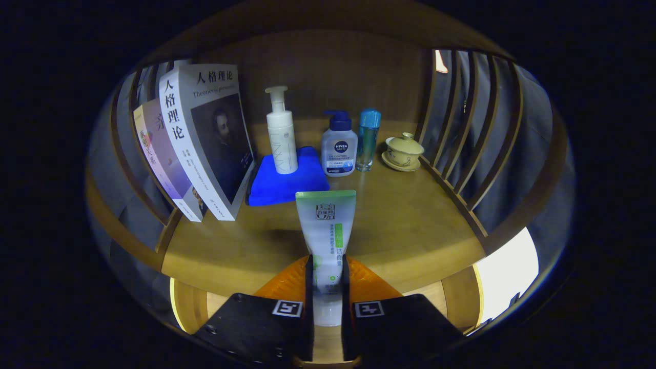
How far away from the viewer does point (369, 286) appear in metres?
0.09

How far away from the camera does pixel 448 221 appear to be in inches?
8.93

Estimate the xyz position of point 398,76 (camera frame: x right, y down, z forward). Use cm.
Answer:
(14.6, -28.8, 25.7)

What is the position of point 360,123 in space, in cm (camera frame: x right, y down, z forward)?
(4.8, -13.0, 25.8)

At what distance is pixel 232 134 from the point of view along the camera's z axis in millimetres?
224

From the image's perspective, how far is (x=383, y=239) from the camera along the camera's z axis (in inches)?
8.29

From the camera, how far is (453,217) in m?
0.23

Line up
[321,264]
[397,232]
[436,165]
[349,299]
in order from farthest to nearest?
[436,165] → [397,232] → [321,264] → [349,299]

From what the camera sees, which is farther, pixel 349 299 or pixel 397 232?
pixel 397 232

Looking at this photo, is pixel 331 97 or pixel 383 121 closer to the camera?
pixel 331 97

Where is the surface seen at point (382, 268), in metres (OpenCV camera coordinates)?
(0.061, 0.108, 0.177)

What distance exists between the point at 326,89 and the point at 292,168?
19.7 centimetres

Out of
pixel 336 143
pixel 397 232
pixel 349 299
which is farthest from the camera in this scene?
pixel 336 143

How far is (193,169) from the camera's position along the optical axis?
0.498 feet

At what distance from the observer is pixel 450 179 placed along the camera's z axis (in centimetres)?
28.6

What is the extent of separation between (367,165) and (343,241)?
22.5 centimetres

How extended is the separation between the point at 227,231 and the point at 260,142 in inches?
9.22

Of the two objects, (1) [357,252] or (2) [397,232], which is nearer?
(1) [357,252]

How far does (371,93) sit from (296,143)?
0.704 ft

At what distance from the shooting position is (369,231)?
22.1cm

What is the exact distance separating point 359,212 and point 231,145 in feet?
0.77

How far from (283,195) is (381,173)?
19.4 centimetres

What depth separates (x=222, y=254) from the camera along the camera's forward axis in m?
0.18
